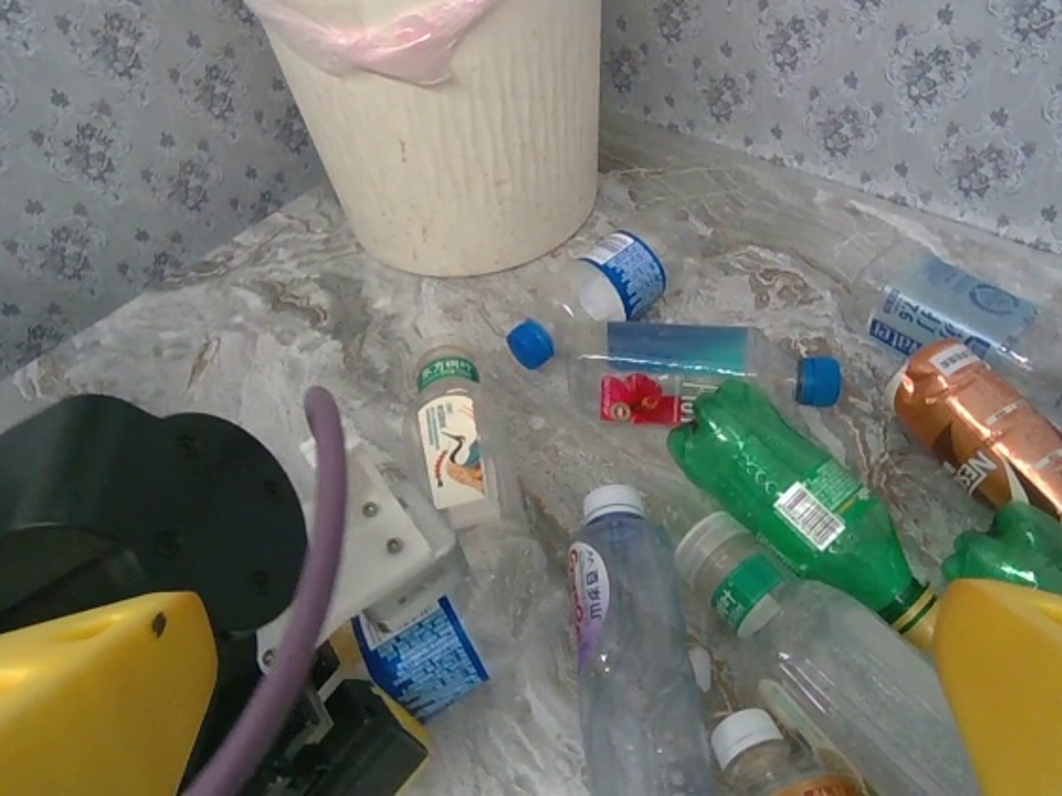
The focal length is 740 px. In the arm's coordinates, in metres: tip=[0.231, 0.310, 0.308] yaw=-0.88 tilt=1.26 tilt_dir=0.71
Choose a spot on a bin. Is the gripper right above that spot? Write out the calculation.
Bin: at (472, 136)
Where the gripper would land: below the picture
Gap right in the picture ≈ -0.072 m
Gap up in the picture ≈ 0.411 m
Picture right, in the arm's axes = (cos(yaw), sin(yaw)) = (cos(-0.88), sin(-0.88)) = (0.637, -0.771)
Picture up, in the arm's axes = (-sin(yaw), cos(yaw)) = (0.771, 0.637)
Move = gap right × picture right + gap up × picture up = -0.072 × (0.637, -0.771) + 0.411 × (0.771, 0.637) = (0.271, 0.317) m
Target = tip + move = (0.231, 0.310) + (0.271, 0.317) = (0.502, 0.627) m
Length of the move = √(0.271² + 0.317²) = 0.417 m
Lined up (within 0.02 m)? 0.417 ≥ 0.02, so no
